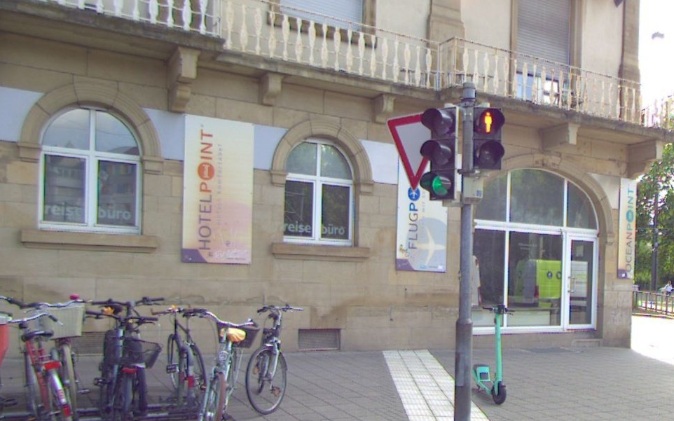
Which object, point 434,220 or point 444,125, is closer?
point 444,125

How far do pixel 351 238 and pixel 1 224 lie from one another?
5379 millimetres

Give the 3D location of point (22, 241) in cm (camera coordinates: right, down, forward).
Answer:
(-433, 45, 1021)

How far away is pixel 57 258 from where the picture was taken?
10397 millimetres

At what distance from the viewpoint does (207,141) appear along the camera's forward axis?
1138 centimetres

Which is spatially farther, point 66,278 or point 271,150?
point 271,150

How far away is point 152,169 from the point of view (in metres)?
11.0

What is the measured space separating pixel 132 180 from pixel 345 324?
13.6 feet

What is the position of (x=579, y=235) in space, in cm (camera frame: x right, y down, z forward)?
(545, 51, 1502)

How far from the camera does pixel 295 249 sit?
11.8 metres

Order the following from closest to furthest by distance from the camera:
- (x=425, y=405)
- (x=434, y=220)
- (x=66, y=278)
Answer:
(x=425, y=405)
(x=66, y=278)
(x=434, y=220)

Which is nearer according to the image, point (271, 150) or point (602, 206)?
point (271, 150)

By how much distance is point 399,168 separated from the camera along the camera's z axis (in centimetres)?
683

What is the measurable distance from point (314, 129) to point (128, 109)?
3.04 m

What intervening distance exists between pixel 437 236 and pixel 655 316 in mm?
20282

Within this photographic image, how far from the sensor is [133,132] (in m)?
11.0

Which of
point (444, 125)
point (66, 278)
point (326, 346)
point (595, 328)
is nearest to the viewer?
point (444, 125)

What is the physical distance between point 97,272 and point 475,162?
660 centimetres

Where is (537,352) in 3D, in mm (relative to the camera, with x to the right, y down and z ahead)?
(3722, 2515, 12319)

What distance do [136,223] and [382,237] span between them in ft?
13.8

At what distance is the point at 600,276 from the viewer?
49.1 feet

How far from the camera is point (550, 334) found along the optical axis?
14192mm

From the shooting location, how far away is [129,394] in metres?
6.75
